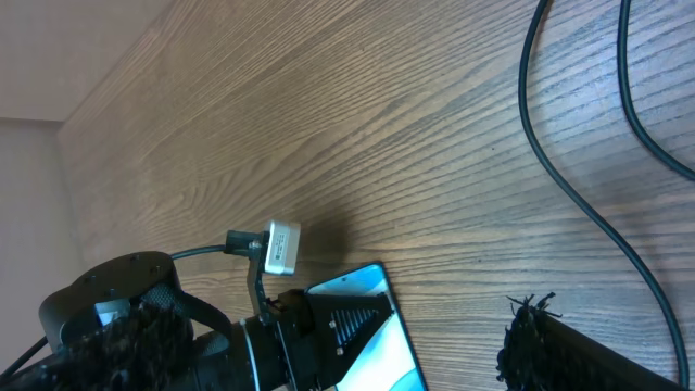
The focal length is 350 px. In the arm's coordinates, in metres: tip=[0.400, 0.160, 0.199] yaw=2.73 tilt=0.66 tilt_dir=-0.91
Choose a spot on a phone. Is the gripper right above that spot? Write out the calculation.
Phone: pixel (384, 369)
Spot straight below the gripper: (501, 211)
Offset right in the image: about -0.085 m
Offset up in the image: about -0.153 m
Image right, in the arm's axes = (cos(yaw), sin(yaw)) = (cos(2.73), sin(2.73)) = (-0.916, 0.400)
Image up, in the arm's axes = (-sin(yaw), cos(yaw)) = (-0.400, -0.916)
Move = offset right * image right + offset up * image up = -0.085 * (-0.916, 0.400) + (-0.153) * (-0.400, -0.916) = (0.139, 0.106) m
New position = tip + move = (0.400, 0.160) + (0.139, 0.106) = (0.539, 0.266) m
Length of the move = sqrt(0.139^2 + 0.106^2) = 0.175 m
Lined up (within 0.02 m)? 0.175 >= 0.02, so no
